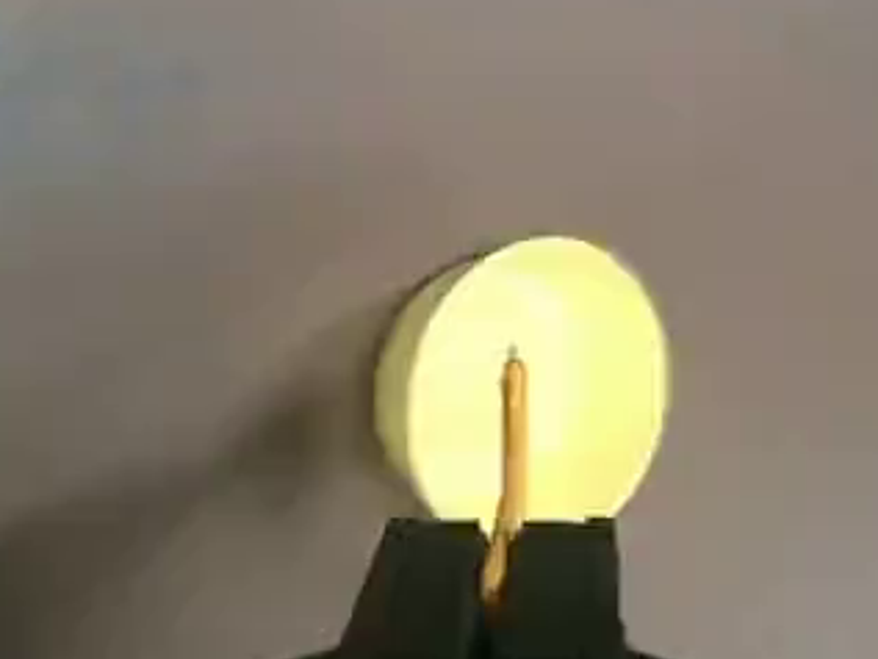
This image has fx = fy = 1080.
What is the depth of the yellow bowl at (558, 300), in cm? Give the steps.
Physical size ≈ 11.6 cm
Opposite edges: (374, 400), (666, 366)
Size in pixels = √((666 − 374)² + (400 − 366)²) = 294 px
Depth = focal length × physical size / size in pixels = 1080 × 11.6 / 294 = 42.6 cm
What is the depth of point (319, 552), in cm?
38.7
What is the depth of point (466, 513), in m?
0.405
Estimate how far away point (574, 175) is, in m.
0.455
